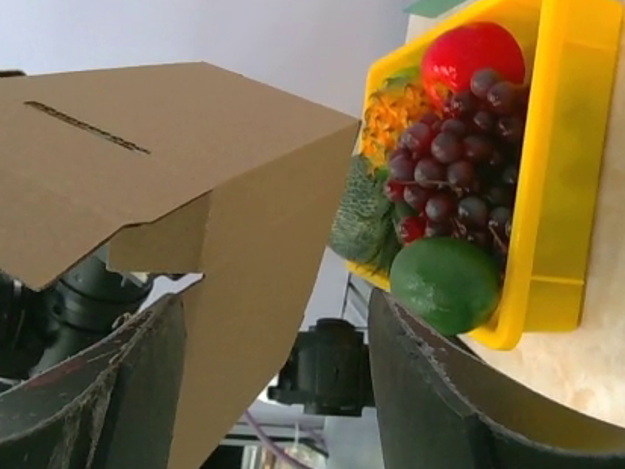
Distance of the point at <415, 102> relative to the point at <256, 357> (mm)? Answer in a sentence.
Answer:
My estimate is 349 millimetres.
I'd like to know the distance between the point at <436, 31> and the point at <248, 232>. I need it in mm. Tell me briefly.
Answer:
Around 412 millimetres, point to point.
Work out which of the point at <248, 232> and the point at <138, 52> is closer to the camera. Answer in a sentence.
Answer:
The point at <248, 232> sits closer.
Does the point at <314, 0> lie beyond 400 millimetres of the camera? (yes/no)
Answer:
Yes
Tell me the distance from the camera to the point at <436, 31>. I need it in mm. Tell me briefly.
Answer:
About 522 millimetres.
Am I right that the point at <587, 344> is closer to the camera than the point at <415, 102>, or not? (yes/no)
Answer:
Yes
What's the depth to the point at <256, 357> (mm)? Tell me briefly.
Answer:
Close to 224 millimetres.
